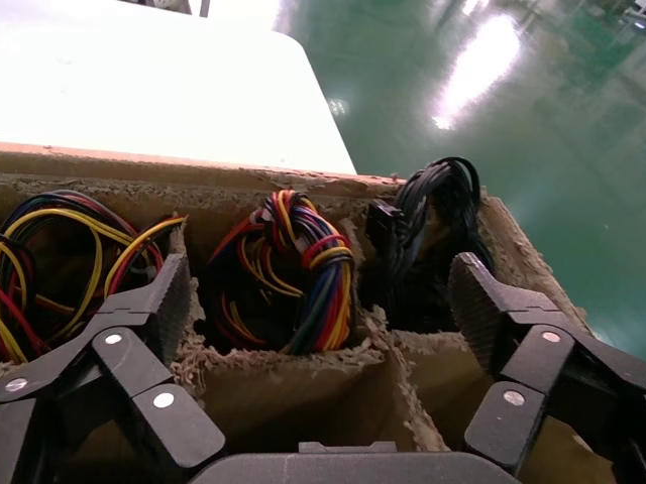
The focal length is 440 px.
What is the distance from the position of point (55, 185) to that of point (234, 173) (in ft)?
0.264

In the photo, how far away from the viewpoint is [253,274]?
223mm

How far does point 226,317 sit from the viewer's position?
0.227 meters

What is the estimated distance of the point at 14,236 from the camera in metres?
0.153

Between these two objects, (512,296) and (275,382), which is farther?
(275,382)

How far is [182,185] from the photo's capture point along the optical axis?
20.7 cm

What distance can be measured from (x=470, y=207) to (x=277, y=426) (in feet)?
0.521

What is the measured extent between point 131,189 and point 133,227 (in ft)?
0.062

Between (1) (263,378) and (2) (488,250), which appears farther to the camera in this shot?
(2) (488,250)

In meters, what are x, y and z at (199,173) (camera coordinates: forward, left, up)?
(0.208, 0.060, 0.033)

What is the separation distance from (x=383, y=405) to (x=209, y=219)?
0.398 feet

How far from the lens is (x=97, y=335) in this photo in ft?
0.327

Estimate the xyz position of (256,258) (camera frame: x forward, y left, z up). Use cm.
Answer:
(22.4, 3.4, -0.9)

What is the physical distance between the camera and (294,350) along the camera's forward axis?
184 millimetres

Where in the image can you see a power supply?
(293, 272)

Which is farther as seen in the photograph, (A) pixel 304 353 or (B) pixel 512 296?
(A) pixel 304 353

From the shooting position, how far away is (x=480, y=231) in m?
0.268

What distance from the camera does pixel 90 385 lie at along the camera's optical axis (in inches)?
3.55
